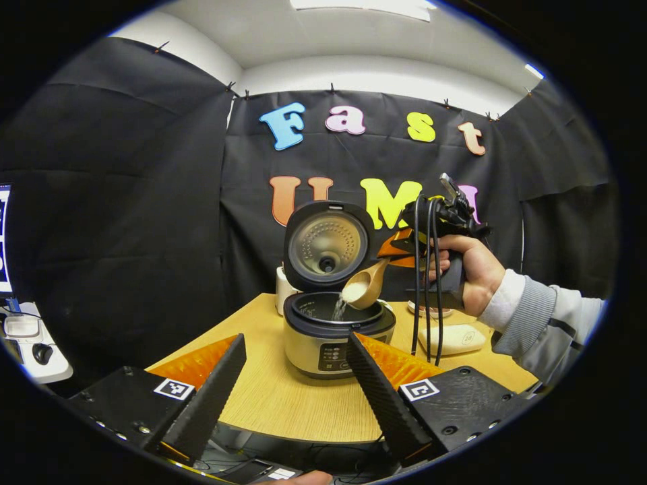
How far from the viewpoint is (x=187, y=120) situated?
732mm

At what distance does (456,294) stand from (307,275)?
369 millimetres

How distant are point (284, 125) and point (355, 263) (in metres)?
1.011

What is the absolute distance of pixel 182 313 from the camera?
77.4cm

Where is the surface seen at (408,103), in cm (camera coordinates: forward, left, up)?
(103.7, -57.7, 101.8)

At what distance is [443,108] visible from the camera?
40.77 inches

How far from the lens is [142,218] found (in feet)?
2.033

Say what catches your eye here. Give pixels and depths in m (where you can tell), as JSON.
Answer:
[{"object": "mouse", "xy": [41, 352]}, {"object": "table", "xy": [278, 405], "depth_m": 0.254}, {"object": "rice cooker", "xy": [338, 337], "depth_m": 0.323}]

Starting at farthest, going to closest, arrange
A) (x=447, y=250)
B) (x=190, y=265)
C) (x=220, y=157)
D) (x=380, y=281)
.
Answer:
(x=220, y=157)
(x=190, y=265)
(x=380, y=281)
(x=447, y=250)

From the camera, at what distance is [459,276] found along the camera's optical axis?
7.81 inches

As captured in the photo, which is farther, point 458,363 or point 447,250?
point 458,363

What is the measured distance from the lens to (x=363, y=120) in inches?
41.66

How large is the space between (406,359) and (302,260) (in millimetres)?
415

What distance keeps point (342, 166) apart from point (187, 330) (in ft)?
4.017

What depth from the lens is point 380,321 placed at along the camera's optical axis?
37.3cm

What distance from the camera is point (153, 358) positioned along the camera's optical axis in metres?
0.582

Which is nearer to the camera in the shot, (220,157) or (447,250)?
(447,250)

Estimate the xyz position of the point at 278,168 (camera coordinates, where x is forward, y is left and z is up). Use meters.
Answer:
(1.051, 0.229, 0.442)
